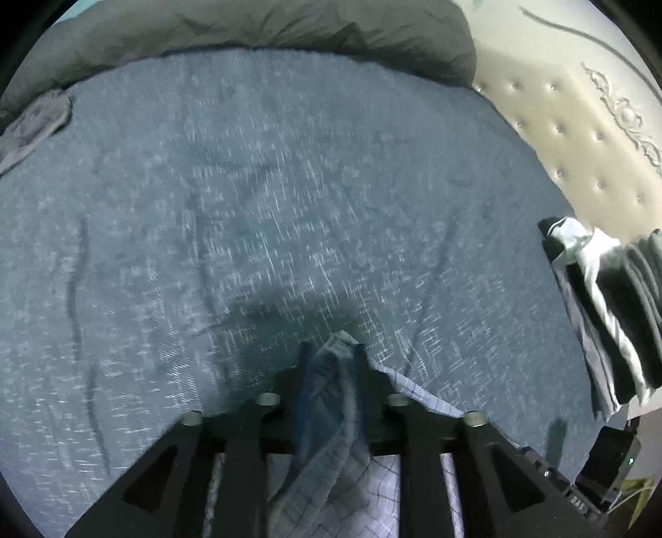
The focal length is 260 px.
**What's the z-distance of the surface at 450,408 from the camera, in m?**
Looks like 0.170 m.

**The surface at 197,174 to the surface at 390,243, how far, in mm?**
Looks like 176 mm.

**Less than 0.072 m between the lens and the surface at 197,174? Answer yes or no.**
no

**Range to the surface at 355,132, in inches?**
Maybe 10.7 in.

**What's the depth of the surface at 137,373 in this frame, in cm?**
It's 11.3 cm away.

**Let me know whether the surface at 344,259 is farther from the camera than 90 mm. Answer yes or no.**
yes

